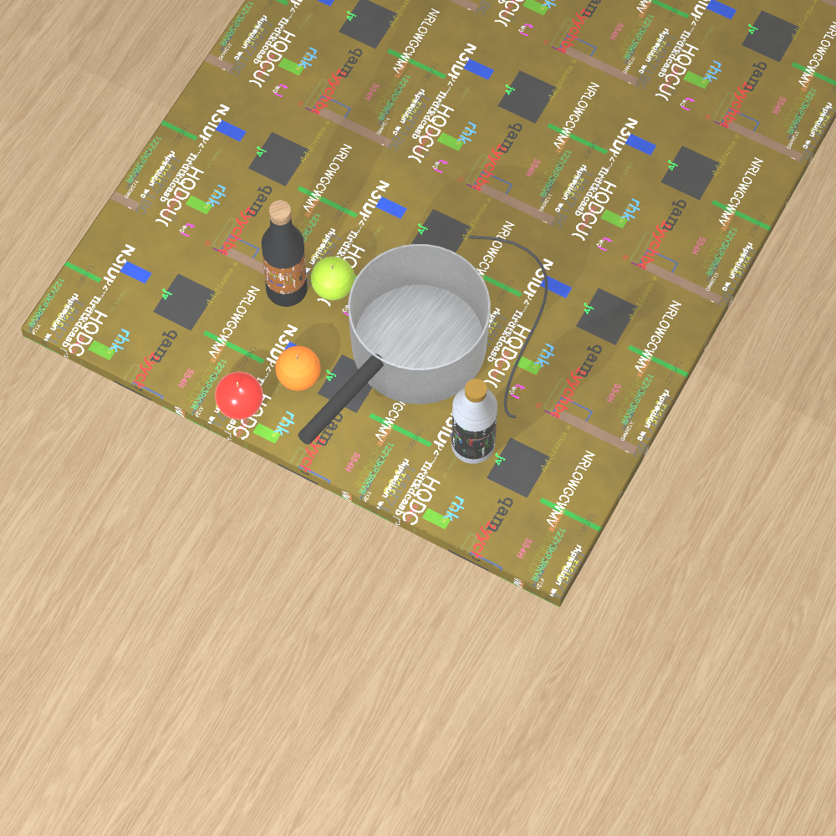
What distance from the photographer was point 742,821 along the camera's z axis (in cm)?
462.4

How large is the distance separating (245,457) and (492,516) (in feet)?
3.564

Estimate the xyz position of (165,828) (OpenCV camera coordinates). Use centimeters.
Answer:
(-41.7, 67.8, 461.7)

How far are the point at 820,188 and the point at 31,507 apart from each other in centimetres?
155.5

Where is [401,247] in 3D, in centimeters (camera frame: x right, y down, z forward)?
(-2.3, -24.2, 395.3)

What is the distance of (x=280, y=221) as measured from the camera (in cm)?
384.4

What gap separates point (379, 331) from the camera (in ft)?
13.190

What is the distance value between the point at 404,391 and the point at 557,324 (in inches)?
10.11

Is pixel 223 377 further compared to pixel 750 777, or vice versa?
pixel 750 777

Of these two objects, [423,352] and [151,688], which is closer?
[423,352]

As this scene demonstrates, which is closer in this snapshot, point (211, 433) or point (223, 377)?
point (223, 377)

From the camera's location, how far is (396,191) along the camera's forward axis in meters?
4.125

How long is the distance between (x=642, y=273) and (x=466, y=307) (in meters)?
0.263

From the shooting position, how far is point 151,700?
4.713 m

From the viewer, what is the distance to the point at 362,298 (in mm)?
3995

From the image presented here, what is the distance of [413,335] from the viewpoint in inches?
158.17

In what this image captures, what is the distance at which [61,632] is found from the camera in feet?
15.631
